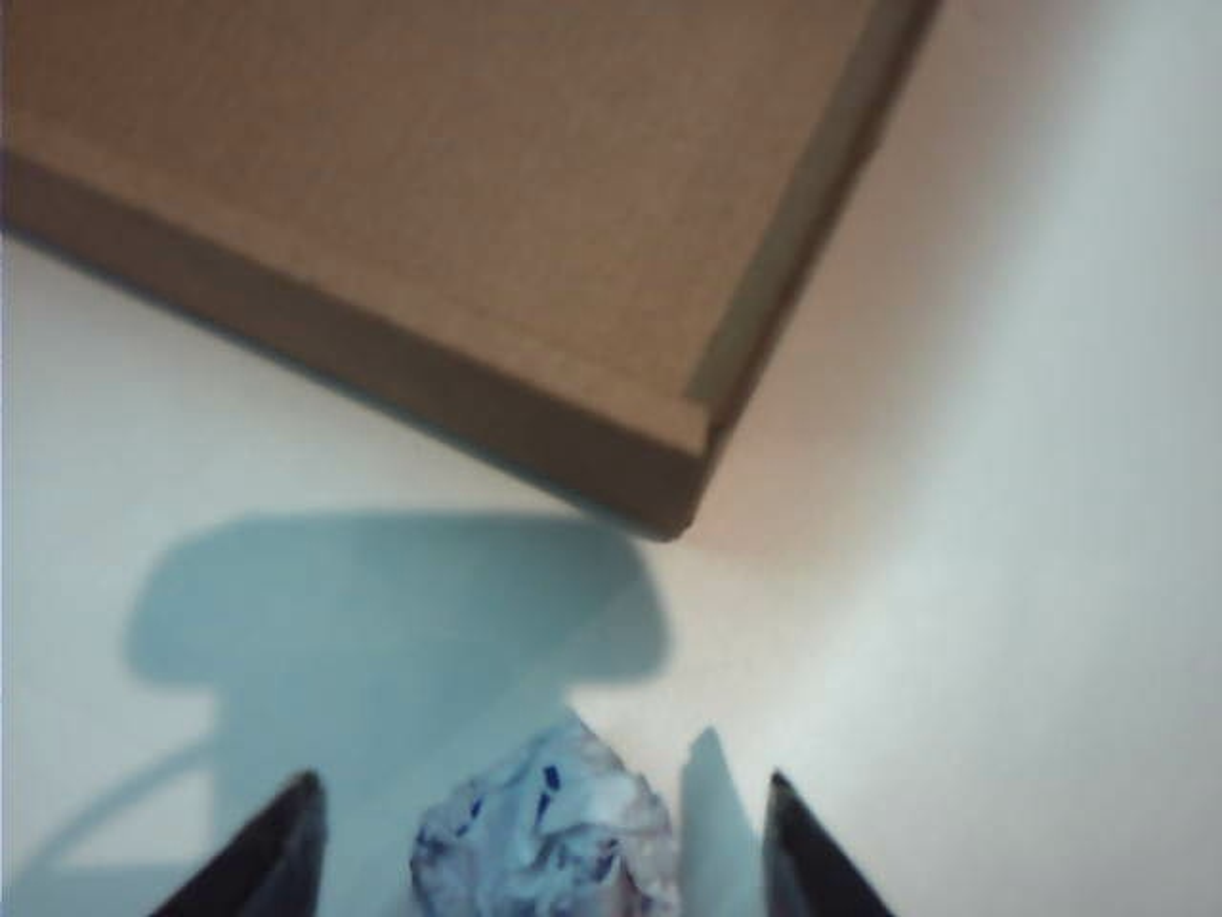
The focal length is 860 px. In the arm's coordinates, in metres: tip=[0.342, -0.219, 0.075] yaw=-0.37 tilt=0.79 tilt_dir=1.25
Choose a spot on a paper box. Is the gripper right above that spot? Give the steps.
Paper box: pixel (573, 323)
Spot straight below the gripper: (566, 789)
Error right in the image ≈ -0.003 m
Error up in the image ≈ 0.074 m
Image right, in the arm's axes = (cos(yaw), sin(yaw)) = (cos(-0.37), sin(-0.37)) = (0.932, -0.362)
Image up, in the arm's axes = (-sin(yaw), cos(yaw)) = (0.362, 0.932)
Move = error right × image right + error up × image up = -0.003 × (0.932, -0.362) + 0.074 × (0.362, 0.932) = (0.024, 0.070) m
New position = tip + move = (0.342, -0.219) + (0.024, 0.070) = (0.366, -0.149) m
Length of the move = √(0.024² + 0.070²) = 0.074 m
Lined up (within 0.02 m)? 0.074 ≥ 0.02, so no
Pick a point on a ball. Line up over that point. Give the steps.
Ball: pixel (548, 843)
Spot straight below the gripper: (566, 789)
Error right in the image ≈ -0.002 m
Error up in the image ≈ -0.007 m
Image right, in the arm's axes = (cos(yaw), sin(yaw)) = (cos(-0.37), sin(-0.37)) = (0.932, -0.362)
Image up, in the arm's axes = (-sin(yaw), cos(yaw)) = (0.362, 0.932)
Move = error right × image right + error up × image up = -0.002 × (0.932, -0.362) + (-0.007) × (0.362, 0.932) = (-0.004, -0.006) m
New position = tip + move = (0.342, -0.219) + (-0.004, -0.006) = (0.338, -0.225) m
Length of the move = √((-0.004)² + (-0.006)²) = 0.007 m
Lined up before the move (within 0.02 m)? 0.007 < 0.02, so yes
